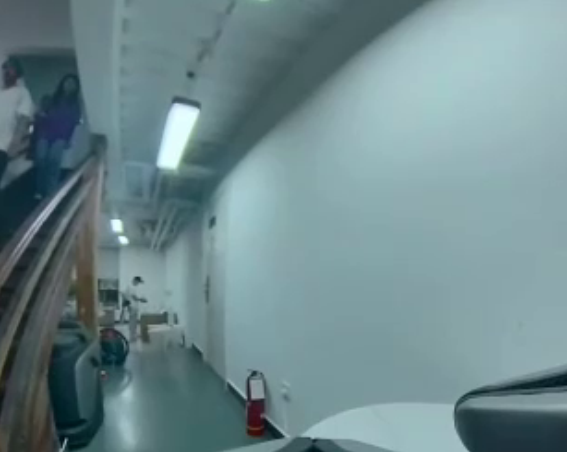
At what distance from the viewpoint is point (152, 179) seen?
3.362 m

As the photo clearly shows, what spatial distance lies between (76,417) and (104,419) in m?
0.441

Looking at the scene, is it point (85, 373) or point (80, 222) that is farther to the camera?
point (80, 222)

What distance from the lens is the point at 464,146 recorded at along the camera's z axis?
2.542 feet

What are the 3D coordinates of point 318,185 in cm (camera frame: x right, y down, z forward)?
(17.6, -21.0, 144.6)

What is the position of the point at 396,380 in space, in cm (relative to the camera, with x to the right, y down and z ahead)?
(39.9, 53.3, 82.8)

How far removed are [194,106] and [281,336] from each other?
64.60 inches

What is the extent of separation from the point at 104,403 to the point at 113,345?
121.5 centimetres

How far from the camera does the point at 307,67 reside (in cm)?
173.4

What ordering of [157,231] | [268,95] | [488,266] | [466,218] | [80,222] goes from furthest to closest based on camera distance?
1. [157,231]
2. [268,95]
3. [80,222]
4. [466,218]
5. [488,266]

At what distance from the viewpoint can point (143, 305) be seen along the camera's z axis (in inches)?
161.67

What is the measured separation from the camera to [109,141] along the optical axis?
8.023 feet

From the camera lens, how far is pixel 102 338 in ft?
9.548

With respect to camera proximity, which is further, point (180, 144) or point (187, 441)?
point (180, 144)

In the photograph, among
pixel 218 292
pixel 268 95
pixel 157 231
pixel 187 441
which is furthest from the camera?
pixel 157 231

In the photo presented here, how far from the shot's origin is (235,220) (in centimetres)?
252.9

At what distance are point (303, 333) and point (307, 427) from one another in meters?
0.527

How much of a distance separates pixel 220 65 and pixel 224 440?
8.450ft

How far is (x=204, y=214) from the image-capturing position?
363.5 centimetres

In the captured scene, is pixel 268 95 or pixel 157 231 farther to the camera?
pixel 157 231

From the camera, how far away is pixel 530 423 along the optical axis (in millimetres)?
54

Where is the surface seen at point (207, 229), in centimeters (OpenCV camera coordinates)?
(-91.4, 2.6, 340.0)

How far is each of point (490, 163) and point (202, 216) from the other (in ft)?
11.371
